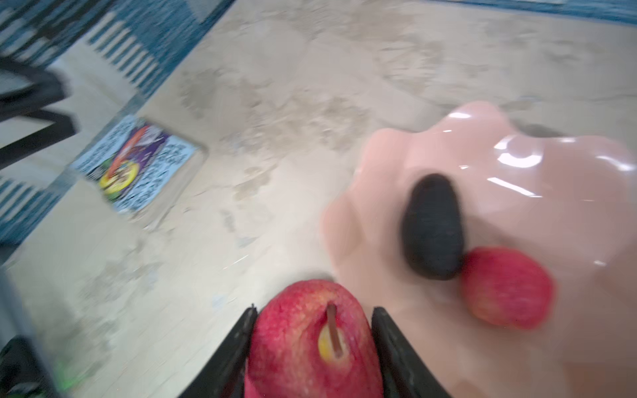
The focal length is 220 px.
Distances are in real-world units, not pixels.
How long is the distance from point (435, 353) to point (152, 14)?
0.693 meters

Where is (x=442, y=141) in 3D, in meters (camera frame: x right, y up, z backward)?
(0.128, 0.052, -0.226)

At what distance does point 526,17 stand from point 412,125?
230 millimetres

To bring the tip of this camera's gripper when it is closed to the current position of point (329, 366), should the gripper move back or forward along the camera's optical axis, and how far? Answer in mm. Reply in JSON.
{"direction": "back", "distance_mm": 21}

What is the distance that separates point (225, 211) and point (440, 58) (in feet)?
1.208

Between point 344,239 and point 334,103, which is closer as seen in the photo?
point 344,239

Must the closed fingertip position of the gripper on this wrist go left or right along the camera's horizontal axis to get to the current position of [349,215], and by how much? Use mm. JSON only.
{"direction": "right", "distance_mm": 34}

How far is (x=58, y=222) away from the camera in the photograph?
374 mm

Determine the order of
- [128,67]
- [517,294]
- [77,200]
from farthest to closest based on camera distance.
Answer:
[128,67], [77,200], [517,294]

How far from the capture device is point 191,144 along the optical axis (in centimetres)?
37.1

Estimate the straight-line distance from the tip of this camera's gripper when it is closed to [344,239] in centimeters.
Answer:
11.9

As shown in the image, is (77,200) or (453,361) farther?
(77,200)

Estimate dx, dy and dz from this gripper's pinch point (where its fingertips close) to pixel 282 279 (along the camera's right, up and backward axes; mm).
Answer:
(-37, -39, -163)

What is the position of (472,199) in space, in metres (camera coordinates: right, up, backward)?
(0.162, -0.003, -0.230)

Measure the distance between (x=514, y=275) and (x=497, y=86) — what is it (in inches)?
9.55

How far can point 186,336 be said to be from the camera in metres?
0.257

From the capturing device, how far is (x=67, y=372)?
10.77 inches

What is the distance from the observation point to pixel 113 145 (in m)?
0.377

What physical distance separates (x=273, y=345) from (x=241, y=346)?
10mm

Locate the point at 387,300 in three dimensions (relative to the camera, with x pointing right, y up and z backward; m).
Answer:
(0.066, -0.089, -0.206)

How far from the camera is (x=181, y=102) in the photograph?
0.419 meters

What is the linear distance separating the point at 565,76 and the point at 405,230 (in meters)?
0.285

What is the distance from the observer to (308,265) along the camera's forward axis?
0.256 metres

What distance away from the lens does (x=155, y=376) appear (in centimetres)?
24.9

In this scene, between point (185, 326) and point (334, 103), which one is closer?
point (185, 326)

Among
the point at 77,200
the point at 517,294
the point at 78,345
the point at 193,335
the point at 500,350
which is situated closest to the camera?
the point at 517,294

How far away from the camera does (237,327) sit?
0.264 feet
